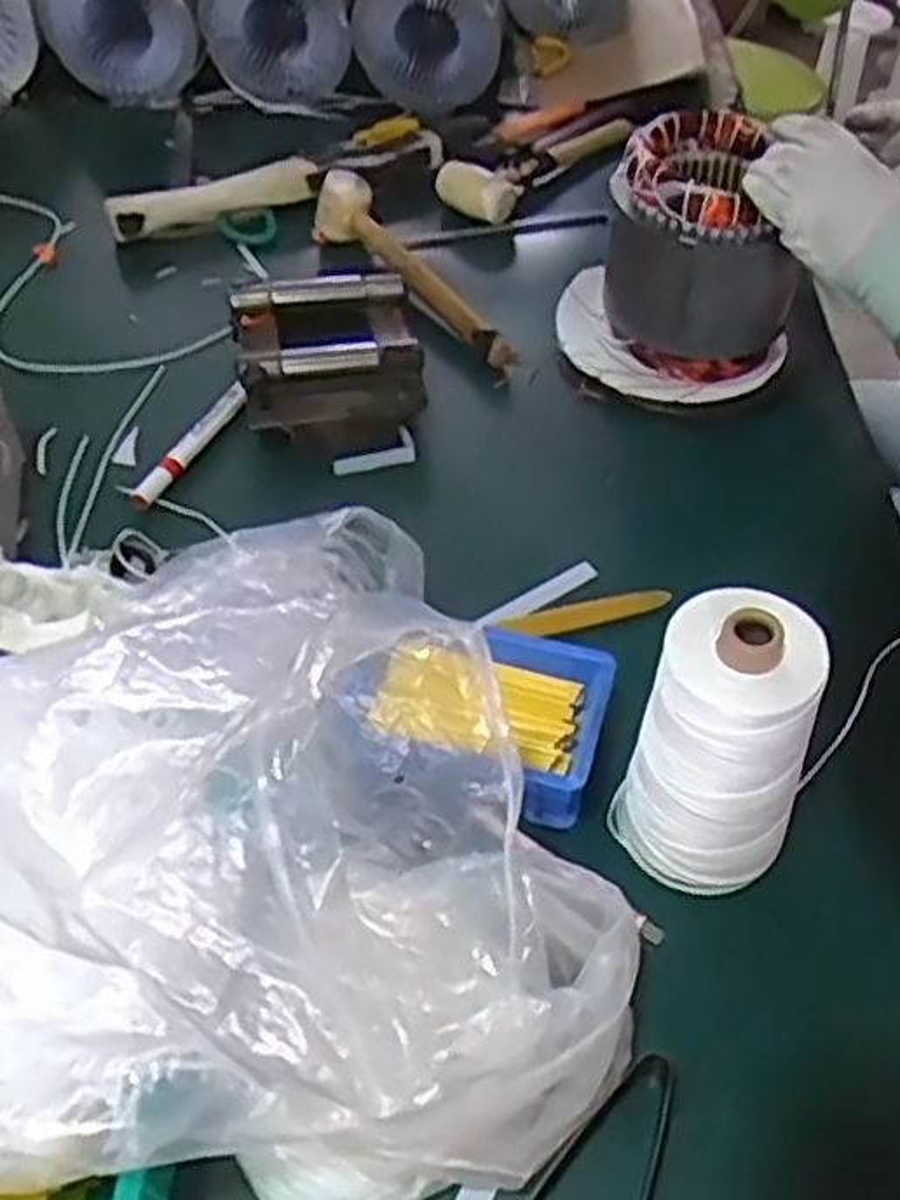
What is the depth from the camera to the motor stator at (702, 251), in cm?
83.9
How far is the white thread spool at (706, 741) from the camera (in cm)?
56.9
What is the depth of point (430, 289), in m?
0.92
